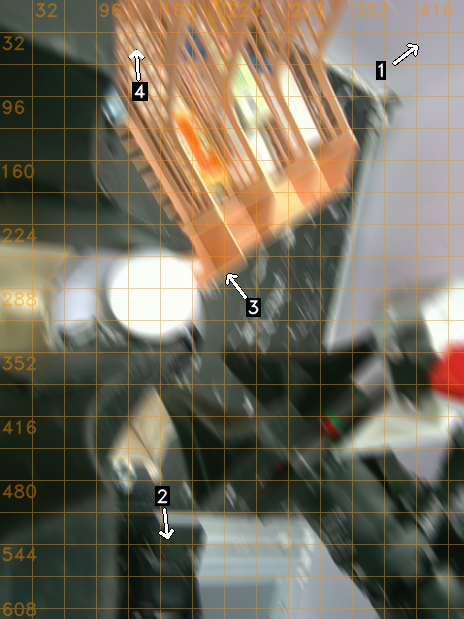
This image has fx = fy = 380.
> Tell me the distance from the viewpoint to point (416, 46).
About 578mm.
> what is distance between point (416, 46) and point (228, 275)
About 460mm.
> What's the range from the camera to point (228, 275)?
About 543mm.
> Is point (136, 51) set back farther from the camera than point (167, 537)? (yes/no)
No.
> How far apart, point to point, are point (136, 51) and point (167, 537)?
About 581mm.
